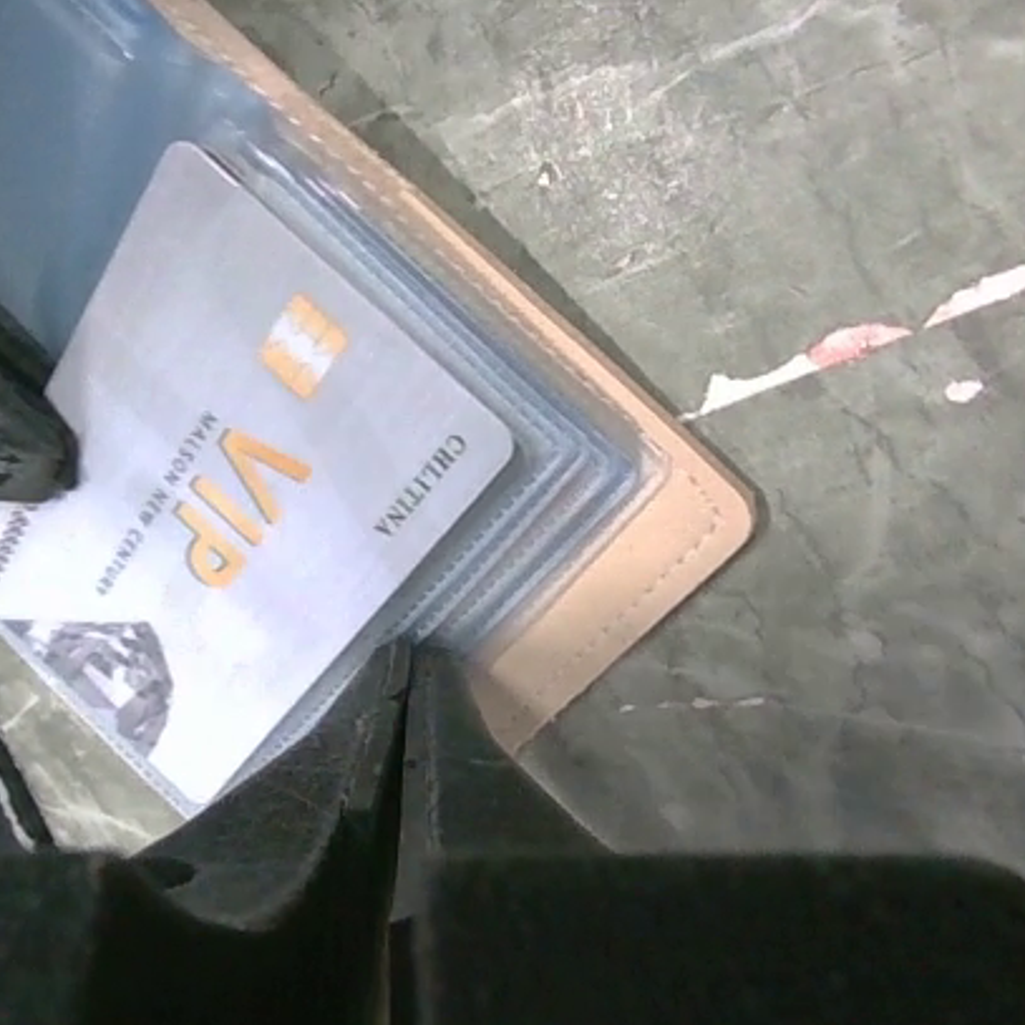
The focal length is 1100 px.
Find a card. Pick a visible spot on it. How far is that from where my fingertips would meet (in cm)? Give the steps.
Where the fingertips would meet: at (410, 666), depth ≈ 14.9 cm
Card: at (295, 452), depth ≈ 14.2 cm
Ahead = object depth - fingertip depth = 14.2 - 14.9 = -0.7 cm
Right of the fingertips ≈ -1.5 cm
Down from the fingertips ≈ -2.9 cm
Total distance = √(ahead² + right² + down²) = √((-0.7)² + (-1.5)² + (-2.9)²) = 3.3 cm
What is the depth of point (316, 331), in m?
0.14
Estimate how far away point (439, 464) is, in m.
0.14
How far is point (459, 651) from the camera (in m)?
0.15
